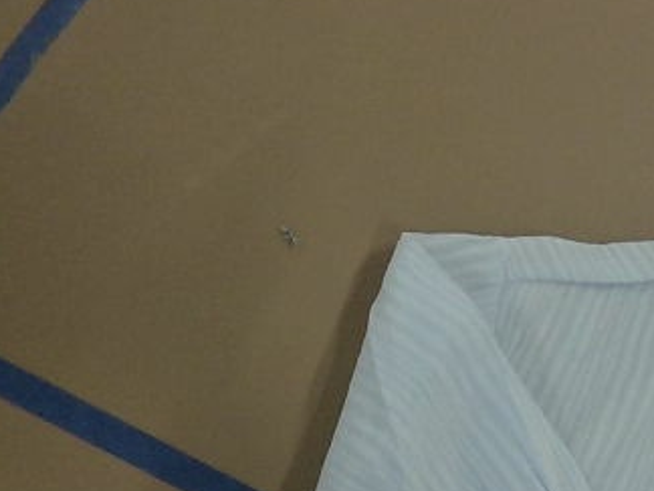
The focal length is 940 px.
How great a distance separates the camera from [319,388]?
0.974 feet

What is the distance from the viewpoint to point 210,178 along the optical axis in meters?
0.315

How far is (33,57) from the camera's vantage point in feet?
1.042

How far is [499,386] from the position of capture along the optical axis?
30.8 centimetres

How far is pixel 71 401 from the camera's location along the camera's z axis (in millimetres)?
280

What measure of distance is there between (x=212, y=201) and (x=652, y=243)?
0.162 metres

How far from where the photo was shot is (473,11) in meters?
0.363

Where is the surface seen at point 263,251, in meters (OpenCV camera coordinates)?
(-0.020, 0.002, 0.310)

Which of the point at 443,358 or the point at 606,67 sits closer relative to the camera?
the point at 443,358

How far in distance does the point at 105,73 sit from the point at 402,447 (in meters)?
0.156

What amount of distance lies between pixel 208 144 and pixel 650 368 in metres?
0.172

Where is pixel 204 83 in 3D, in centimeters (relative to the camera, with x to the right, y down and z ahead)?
(-4.1, -5.4, 32.7)

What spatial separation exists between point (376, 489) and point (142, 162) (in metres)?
0.129

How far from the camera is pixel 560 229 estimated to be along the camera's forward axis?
1.104ft

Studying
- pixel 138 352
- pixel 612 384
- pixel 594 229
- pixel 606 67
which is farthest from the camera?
pixel 606 67

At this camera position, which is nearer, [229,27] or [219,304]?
[219,304]

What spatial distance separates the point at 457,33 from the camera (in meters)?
0.358

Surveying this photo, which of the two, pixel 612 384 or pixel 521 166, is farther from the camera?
pixel 521 166

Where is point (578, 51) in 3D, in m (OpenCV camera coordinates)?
(0.099, -0.076, 0.367)

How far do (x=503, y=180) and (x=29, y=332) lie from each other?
0.168 meters

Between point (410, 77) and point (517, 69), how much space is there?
1.73 inches

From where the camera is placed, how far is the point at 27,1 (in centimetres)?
32.5

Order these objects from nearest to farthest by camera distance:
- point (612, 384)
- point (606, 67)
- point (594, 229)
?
1. point (612, 384)
2. point (594, 229)
3. point (606, 67)
